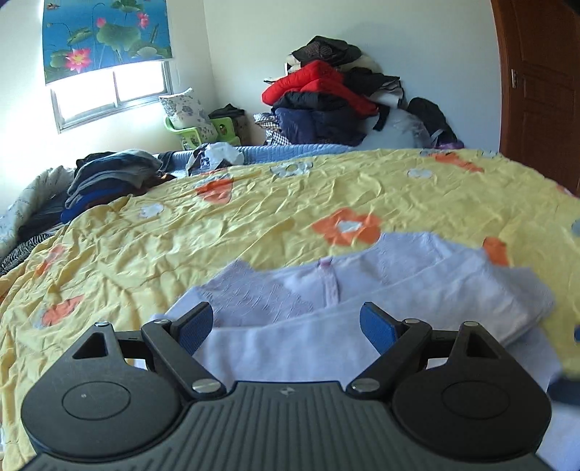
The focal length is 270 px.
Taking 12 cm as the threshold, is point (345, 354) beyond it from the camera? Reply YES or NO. YES.
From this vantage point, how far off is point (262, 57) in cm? 206.7 cm.
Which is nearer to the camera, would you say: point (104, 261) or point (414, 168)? Point (104, 261).
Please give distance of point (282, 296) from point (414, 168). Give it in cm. 45.6 cm.
